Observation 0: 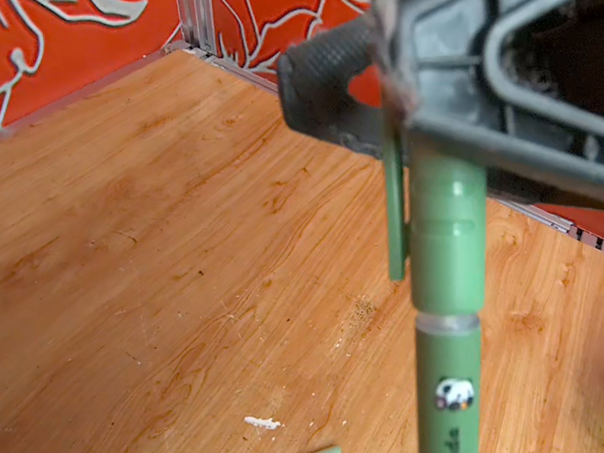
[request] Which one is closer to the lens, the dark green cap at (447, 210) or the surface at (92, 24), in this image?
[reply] The nearer one is the dark green cap at (447, 210).
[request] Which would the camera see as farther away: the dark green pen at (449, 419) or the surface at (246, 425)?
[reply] The surface at (246, 425), it's more distant.
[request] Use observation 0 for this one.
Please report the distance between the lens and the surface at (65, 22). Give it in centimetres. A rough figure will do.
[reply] About 69 cm.
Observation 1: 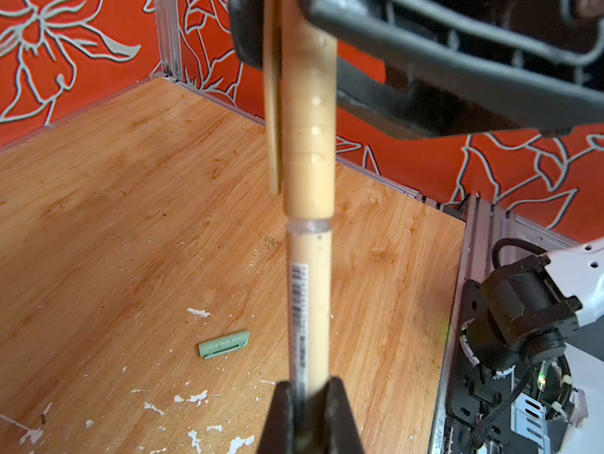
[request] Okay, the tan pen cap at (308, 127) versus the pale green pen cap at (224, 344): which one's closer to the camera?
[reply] Going with the tan pen cap.
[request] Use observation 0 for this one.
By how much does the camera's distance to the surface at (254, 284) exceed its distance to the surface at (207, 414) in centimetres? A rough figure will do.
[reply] Depth difference is 9 cm.
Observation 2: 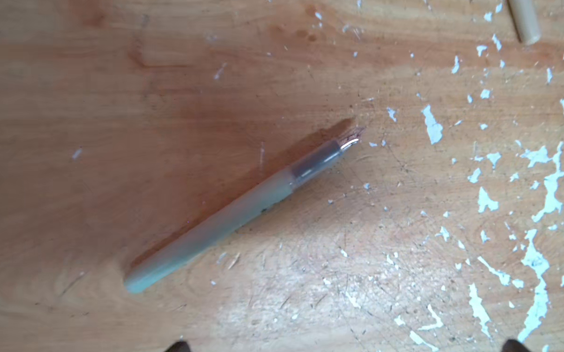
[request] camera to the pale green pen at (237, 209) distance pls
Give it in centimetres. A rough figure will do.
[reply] Depth: 15 cm.
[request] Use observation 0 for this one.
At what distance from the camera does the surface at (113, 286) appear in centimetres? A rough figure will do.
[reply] Maybe 51 cm.
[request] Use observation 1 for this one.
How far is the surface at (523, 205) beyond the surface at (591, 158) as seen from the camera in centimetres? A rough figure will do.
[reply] Something like 10 cm.
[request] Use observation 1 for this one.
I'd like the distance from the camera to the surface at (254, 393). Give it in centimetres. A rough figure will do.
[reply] It's roughly 37 cm from the lens.
